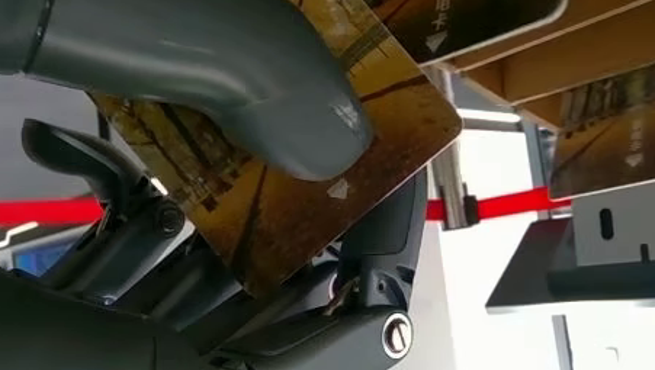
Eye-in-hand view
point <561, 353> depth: 3.81 m
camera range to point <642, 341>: 3.63 m
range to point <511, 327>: 3.53 m
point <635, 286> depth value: 0.90 m
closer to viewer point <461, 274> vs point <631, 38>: point <631, 38>
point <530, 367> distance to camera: 3.59 m
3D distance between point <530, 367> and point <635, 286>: 2.93 m
